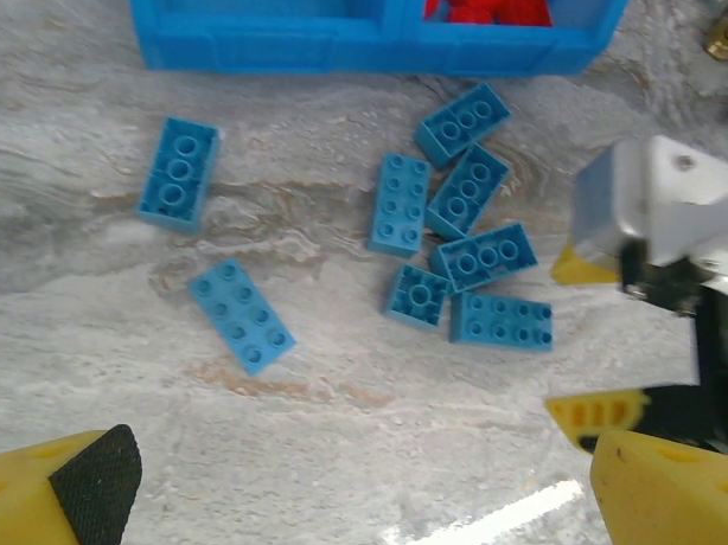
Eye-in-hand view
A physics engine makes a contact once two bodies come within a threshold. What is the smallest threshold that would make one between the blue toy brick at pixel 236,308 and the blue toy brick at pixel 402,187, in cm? 7 cm.
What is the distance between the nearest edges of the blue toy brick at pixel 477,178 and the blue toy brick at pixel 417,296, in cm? 3 cm.
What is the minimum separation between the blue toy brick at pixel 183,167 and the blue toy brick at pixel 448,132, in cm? 13 cm.
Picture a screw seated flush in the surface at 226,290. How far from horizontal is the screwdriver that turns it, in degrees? 88°.
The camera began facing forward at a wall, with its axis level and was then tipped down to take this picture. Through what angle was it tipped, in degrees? 71°.
